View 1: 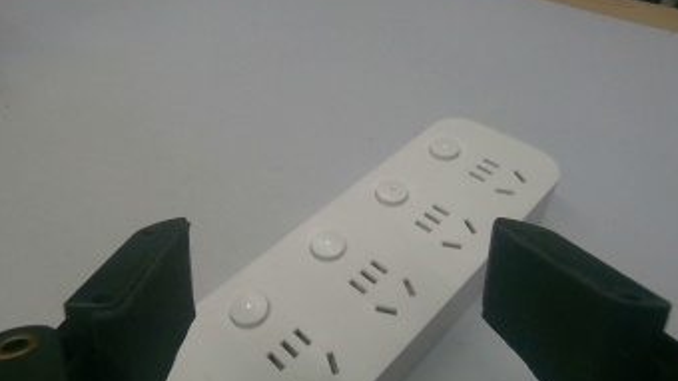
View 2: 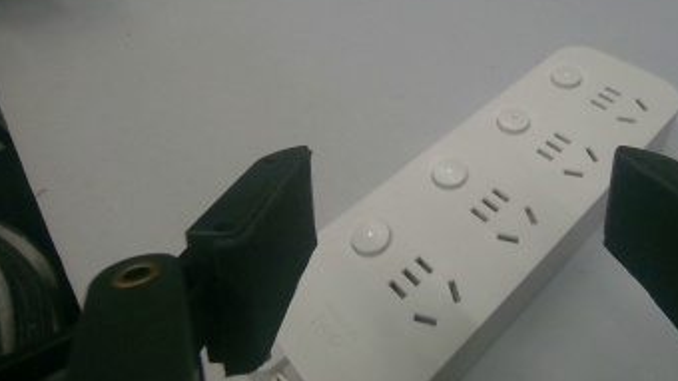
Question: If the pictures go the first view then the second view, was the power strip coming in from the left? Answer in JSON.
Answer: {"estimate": "yes"}

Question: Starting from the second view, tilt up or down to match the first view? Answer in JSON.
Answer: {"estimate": "up"}

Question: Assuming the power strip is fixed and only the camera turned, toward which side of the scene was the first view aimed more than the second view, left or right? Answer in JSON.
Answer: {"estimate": "right"}

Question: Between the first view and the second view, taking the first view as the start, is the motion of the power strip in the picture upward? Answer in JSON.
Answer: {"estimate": "yes"}

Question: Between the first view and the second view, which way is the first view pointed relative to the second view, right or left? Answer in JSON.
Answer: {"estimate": "right"}

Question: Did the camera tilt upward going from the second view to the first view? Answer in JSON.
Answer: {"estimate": "yes"}

